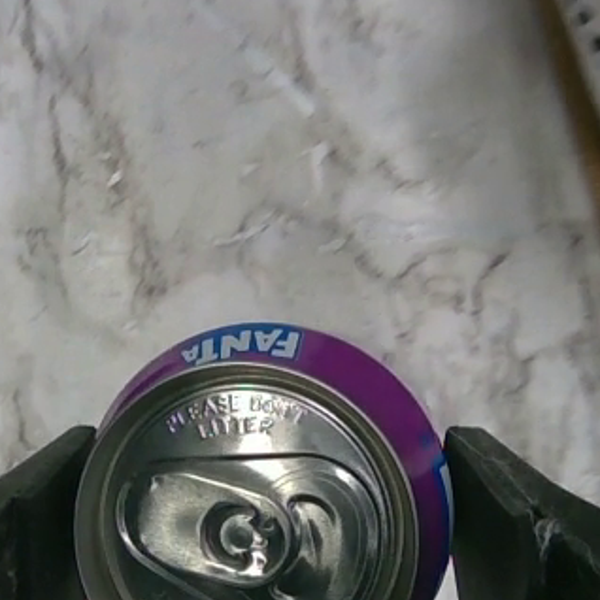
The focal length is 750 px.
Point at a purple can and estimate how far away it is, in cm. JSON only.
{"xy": [265, 506], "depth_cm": 10.9}
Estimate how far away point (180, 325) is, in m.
0.278
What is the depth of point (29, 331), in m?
0.279
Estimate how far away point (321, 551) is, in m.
0.110
